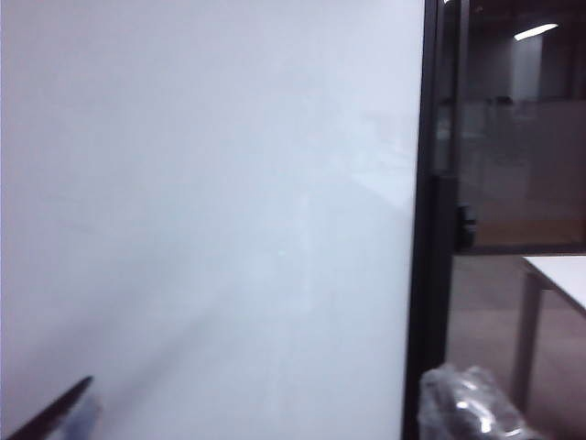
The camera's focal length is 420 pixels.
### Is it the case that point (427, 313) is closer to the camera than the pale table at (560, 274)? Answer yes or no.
yes

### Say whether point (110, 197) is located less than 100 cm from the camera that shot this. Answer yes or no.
yes

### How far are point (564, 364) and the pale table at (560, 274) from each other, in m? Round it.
1.14 m

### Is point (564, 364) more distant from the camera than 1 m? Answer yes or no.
yes

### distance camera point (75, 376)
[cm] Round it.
45 cm

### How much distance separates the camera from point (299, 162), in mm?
397 mm

